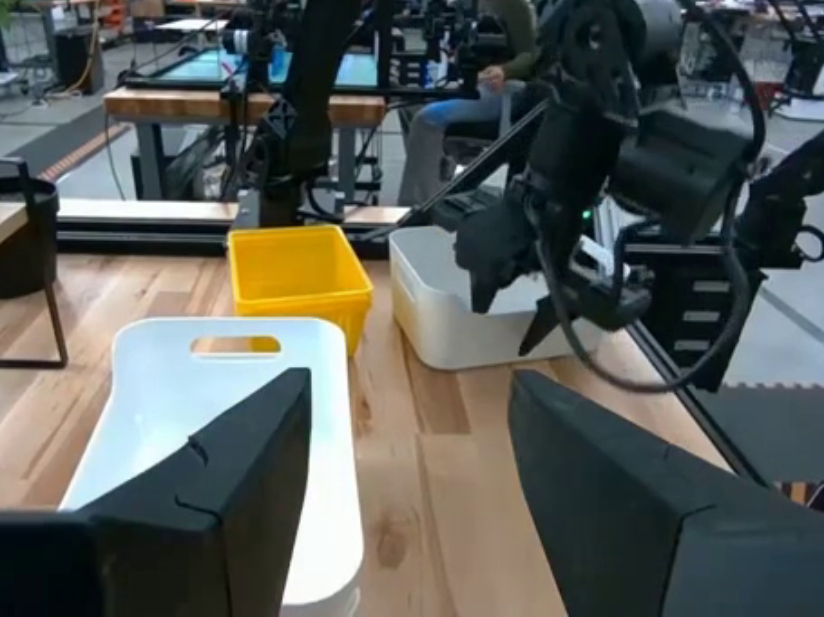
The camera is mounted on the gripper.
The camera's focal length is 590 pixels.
Tell me the along-axis distance from the gripper's tips to the white basket located at (174, 384). [cm] -> 27.2
how far sideways is the white basket located at (174, 384) from the tool tip
[cm] -> 14.7 to the left
